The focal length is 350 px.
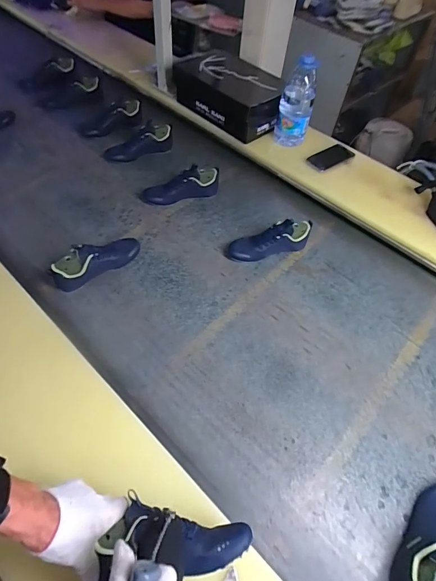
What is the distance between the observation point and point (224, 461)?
634mm

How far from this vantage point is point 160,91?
49.76 inches

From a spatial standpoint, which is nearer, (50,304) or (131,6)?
(50,304)

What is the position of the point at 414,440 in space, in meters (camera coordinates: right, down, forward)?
(0.386, 0.295, 0.690)

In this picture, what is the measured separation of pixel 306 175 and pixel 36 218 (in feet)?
2.676

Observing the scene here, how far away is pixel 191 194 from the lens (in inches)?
40.35

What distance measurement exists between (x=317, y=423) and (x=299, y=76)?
102.8 centimetres

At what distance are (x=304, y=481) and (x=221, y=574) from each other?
0.681ft

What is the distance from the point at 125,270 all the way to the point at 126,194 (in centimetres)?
28.0

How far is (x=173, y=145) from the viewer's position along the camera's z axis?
45.36 inches

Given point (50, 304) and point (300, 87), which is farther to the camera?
point (300, 87)

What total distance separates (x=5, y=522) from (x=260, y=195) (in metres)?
0.954

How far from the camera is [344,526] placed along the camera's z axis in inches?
23.33

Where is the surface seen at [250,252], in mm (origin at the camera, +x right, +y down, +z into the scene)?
(84, -98, 909)

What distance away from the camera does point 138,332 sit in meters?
0.767

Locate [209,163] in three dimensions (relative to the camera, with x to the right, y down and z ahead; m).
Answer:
(-0.027, -0.417, 1.156)

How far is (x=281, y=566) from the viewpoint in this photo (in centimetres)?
55.2

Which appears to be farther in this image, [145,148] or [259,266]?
[145,148]

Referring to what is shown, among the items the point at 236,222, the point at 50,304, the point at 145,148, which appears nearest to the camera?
the point at 50,304

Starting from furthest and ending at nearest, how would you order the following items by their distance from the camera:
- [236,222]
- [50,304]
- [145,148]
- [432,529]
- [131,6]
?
[131,6] > [145,148] > [236,222] > [50,304] > [432,529]

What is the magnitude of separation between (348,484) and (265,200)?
2.491ft

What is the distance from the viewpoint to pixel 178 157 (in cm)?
115.6

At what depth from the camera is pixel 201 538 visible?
0.465 meters
